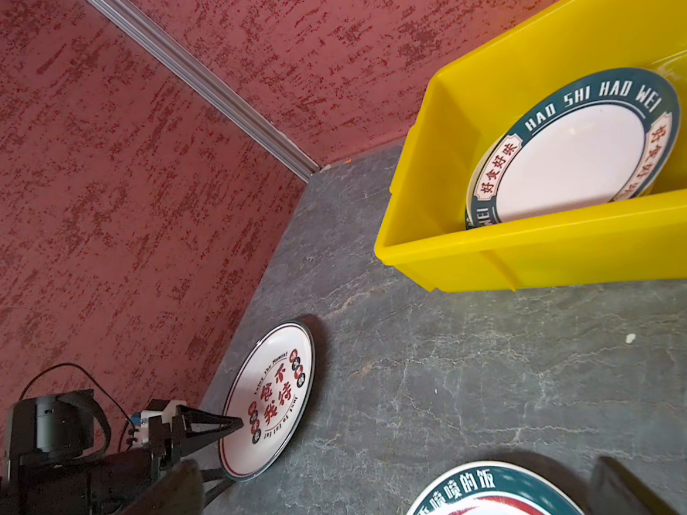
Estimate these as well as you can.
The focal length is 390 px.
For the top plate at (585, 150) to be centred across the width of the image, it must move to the left.
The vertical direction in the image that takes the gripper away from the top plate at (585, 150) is down.
